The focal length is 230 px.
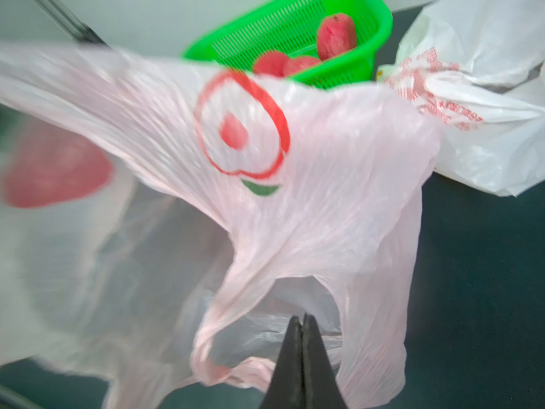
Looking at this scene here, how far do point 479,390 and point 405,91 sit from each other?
0.276 meters

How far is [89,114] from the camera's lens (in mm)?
108

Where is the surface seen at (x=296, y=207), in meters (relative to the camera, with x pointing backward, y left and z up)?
(-0.119, -0.013, -0.002)

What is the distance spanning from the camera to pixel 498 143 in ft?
0.654

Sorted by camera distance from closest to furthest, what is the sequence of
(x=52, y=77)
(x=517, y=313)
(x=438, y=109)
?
(x=52, y=77) < (x=517, y=313) < (x=438, y=109)

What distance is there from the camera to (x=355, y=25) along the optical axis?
0.395 meters

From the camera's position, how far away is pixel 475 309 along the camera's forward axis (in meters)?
0.196

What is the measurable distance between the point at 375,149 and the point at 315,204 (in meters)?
0.040

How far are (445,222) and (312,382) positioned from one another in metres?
0.251

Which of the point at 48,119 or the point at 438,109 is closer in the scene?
the point at 48,119

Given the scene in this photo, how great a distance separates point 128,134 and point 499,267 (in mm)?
312

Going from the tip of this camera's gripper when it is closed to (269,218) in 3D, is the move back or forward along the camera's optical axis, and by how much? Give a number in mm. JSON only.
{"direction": "forward", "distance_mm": 26}

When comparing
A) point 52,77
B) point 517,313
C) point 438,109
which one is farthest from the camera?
point 438,109

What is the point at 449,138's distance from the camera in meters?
0.222

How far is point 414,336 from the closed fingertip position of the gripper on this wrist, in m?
0.180

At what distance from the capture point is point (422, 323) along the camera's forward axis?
20.8 cm

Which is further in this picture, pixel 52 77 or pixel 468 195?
pixel 468 195

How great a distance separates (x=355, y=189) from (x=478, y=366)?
20.0cm

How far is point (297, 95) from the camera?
116 mm

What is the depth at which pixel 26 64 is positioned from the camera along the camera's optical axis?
0.105m

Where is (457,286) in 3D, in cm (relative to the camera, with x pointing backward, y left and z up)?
(-20.9, -18.2, -7.4)

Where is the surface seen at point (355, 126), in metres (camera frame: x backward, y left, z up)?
(-0.113, -0.042, 0.037)

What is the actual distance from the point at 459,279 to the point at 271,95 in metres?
0.240

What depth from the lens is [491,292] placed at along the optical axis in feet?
0.648

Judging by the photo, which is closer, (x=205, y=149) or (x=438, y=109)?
(x=205, y=149)

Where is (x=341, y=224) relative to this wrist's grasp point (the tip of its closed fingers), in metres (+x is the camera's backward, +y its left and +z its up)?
(-0.023, -0.028, 0.041)

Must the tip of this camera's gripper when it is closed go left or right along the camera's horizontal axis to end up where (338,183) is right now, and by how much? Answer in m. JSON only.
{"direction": "right", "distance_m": 0.025}
